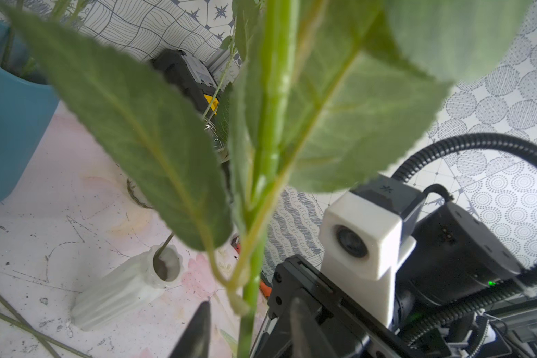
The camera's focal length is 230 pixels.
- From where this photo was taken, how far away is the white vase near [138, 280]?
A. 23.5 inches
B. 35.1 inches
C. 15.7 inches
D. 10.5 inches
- D.
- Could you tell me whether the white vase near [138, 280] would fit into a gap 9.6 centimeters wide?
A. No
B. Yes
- B.
